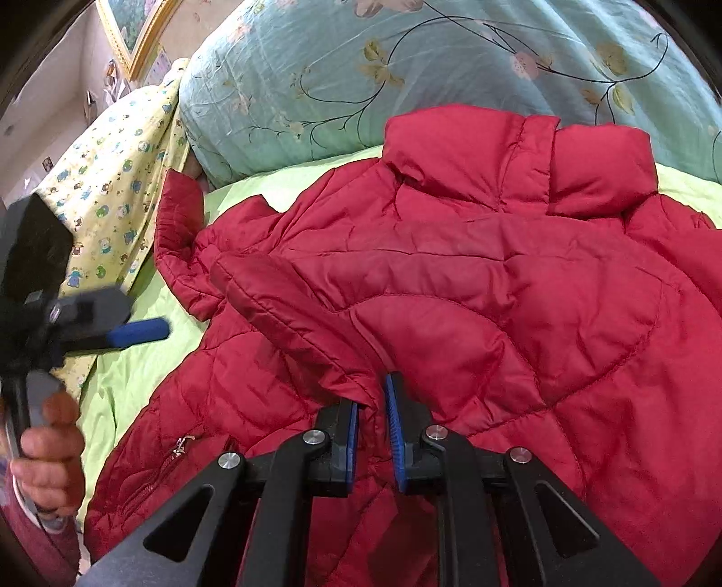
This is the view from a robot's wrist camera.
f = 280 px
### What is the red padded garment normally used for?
Keeping warm outdoors

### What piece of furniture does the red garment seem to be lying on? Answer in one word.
Bed

### If I'm looking through this camera, how far away is the light green sheet at [135, 375] (m)? Answer in a sentence.
I'd say 0.308 meters.

### By how much does the camera's distance to the turquoise flowered quilt at [315, 76] exceed its distance to the spot at [325, 526] (m)? Tell me briefly.
by 0.162 meters

### Depth to the red padded jacket at [496, 280], please. (in m) Answer in a sentence.
The red padded jacket at [496, 280] sits about 0.118 meters away.

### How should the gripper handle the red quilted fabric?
Pinch a thick fold of the fabric firmly and lift it slowly, keeping the jaws clear of the zip.

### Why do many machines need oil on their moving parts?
Oil reduces friction, so the parts move smoothly and wear out more slowly.

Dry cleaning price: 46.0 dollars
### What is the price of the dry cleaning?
The dry cleaning costs 46.0 dollars.

